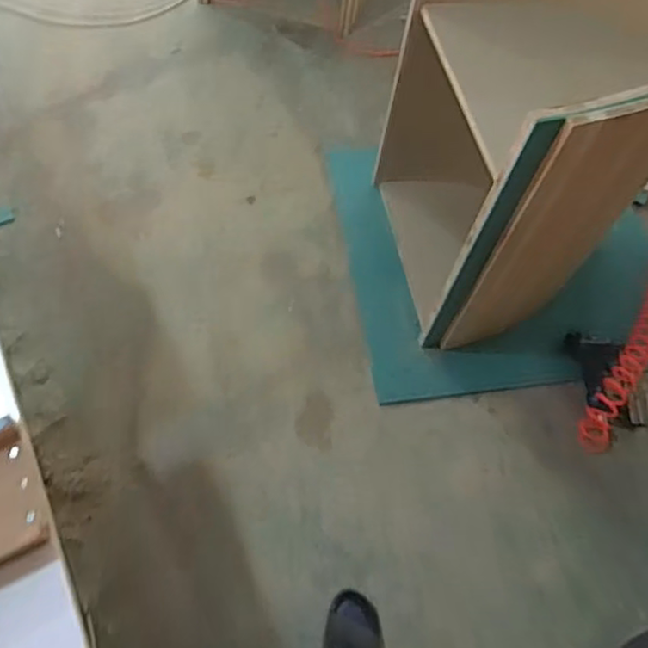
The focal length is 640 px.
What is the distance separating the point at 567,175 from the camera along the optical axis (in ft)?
3.542

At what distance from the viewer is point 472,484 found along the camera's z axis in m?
1.590

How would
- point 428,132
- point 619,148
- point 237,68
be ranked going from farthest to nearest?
point 237,68
point 428,132
point 619,148

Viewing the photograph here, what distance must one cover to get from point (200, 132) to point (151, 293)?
22.65 inches

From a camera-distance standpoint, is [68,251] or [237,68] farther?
[237,68]

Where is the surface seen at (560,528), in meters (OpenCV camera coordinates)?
(0.525, 0.441, 1.559)

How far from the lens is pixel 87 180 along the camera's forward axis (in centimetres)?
186.2

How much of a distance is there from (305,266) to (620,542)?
0.992 meters

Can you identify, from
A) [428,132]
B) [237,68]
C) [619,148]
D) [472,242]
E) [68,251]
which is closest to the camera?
[619,148]

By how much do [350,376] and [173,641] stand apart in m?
0.688

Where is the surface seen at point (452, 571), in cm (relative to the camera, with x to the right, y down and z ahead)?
(27.1, 52.0, 150.3)

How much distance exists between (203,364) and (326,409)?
0.341m

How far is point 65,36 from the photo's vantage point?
6.906 ft

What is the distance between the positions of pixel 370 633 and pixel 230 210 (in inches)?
44.85

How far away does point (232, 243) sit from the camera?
1851 mm

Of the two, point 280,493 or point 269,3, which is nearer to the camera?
point 280,493

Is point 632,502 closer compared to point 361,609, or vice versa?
point 361,609

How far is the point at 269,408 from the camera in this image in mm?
1614

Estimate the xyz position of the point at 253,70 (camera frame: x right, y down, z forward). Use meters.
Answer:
(-0.252, -0.906, 2.128)

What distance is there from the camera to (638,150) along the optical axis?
3.609 ft

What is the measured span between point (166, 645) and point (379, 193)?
121.9 centimetres

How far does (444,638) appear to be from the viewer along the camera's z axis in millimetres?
1438

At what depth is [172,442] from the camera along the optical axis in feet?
5.126
